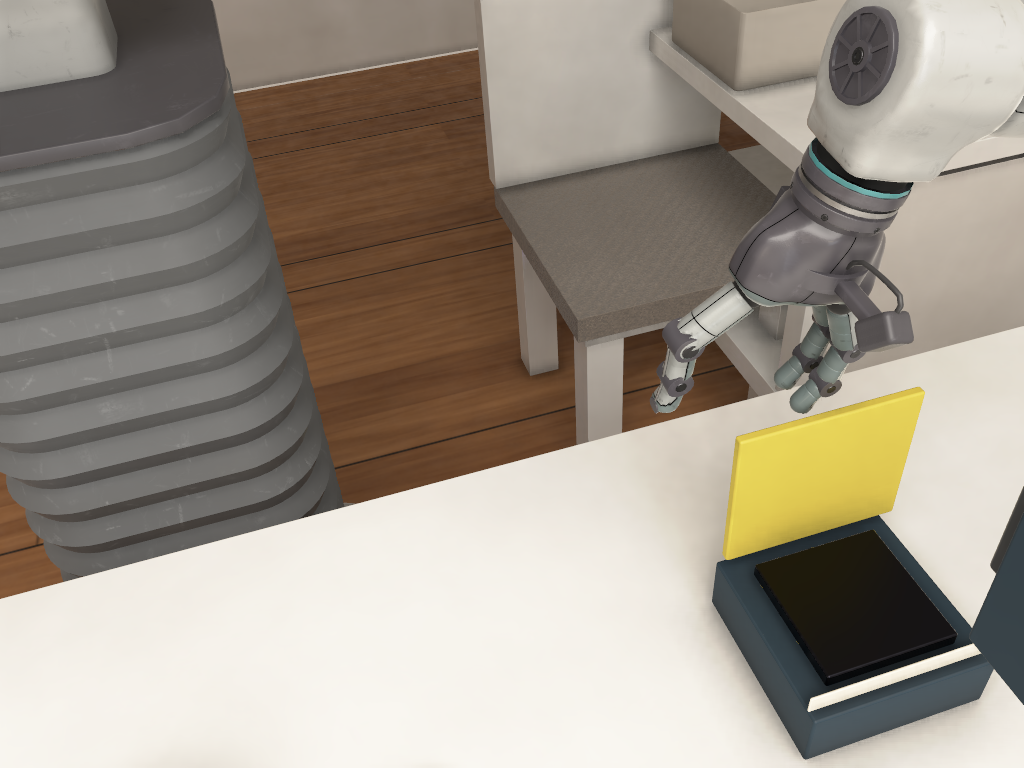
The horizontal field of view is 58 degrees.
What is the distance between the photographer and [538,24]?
67.35 inches

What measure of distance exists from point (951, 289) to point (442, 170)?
1.744m

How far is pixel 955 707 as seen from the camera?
0.654 metres

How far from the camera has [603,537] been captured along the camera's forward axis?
2.595 feet

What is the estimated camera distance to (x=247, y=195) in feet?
2.731

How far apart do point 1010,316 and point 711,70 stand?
27.52 inches

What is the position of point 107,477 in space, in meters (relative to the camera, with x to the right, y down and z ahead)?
(-0.394, 0.091, 0.902)

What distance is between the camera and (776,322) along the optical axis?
5.687 ft

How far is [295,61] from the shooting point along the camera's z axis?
3.527 meters

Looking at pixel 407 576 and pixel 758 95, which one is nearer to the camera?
pixel 407 576

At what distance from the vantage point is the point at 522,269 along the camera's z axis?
1.953 m

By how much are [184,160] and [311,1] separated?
9.783 ft

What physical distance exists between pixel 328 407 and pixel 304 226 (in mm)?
831

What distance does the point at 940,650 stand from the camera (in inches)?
24.93

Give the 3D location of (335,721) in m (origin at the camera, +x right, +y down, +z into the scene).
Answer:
(-0.129, 0.247, 0.677)

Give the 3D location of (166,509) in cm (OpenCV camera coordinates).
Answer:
(-35.2, 12.8, 94.5)

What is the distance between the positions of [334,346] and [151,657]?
1.581 m

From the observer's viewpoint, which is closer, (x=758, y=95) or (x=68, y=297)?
(x=68, y=297)

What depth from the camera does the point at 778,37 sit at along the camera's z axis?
1.501 m

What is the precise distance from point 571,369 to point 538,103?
0.622 m

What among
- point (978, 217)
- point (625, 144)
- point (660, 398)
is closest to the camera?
point (660, 398)

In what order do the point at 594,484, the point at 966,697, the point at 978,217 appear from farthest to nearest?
the point at 978,217 → the point at 594,484 → the point at 966,697

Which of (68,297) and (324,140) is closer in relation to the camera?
(68,297)
